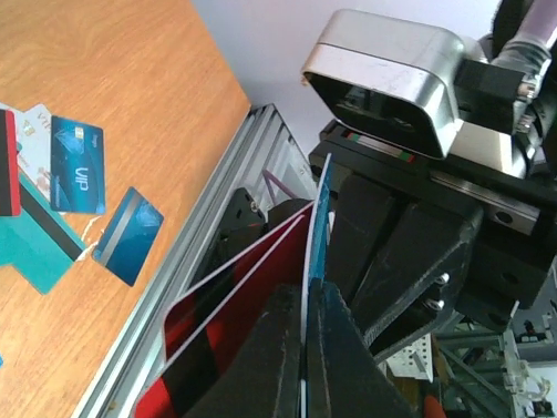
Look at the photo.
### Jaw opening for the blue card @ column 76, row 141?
Approximately 1.9 in.

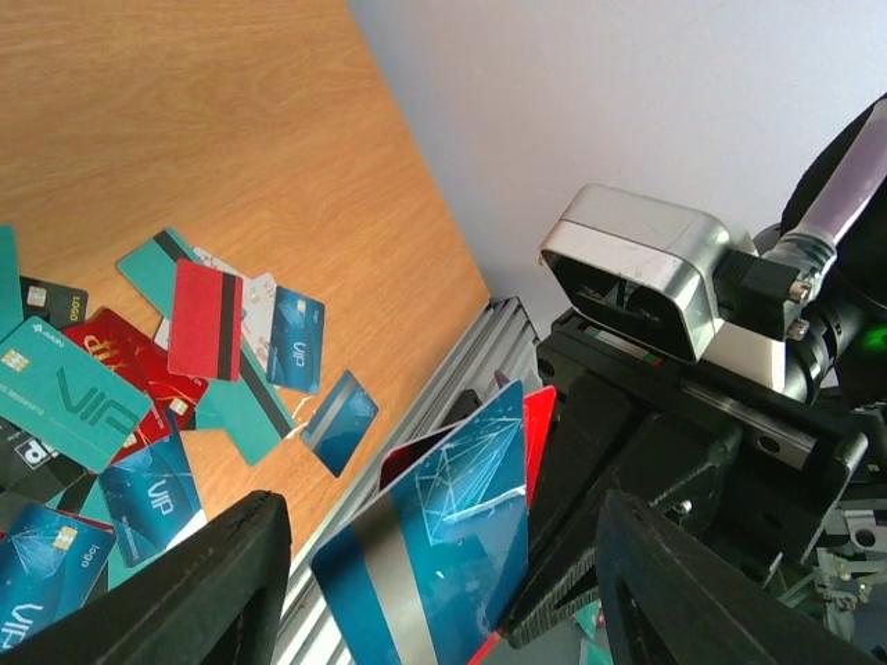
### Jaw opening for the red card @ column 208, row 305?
Approximately 2.0 in.

